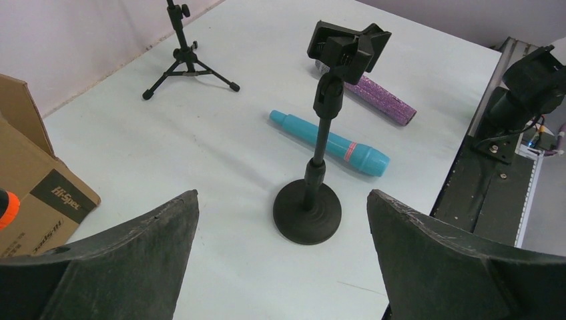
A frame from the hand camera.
* **hand lateral shift for the microphone at (364, 158) (inches; use signs: + is right):** +5.3
* **fingers to the microphone at (364, 158) forward along the approach axis (inches):** 9.0
